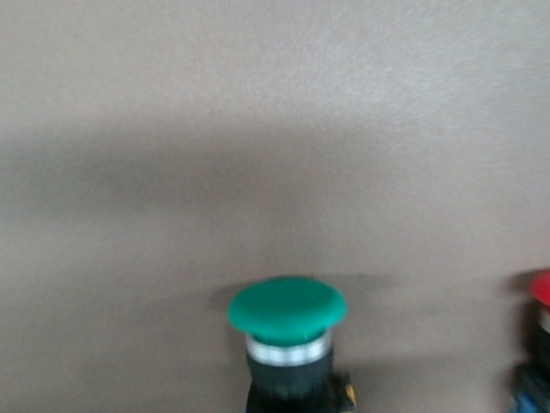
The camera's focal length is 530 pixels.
Before I pick it up, is the green-capped button near x=285, y=312 wider than 8 centimetres?
(1) Yes (2) No
2
camera to the green-capped button near x=285, y=312 distance pls
(1) 37.6 centimetres (2) 16.5 centimetres (3) 10.9 centimetres (4) 24.9 centimetres
2
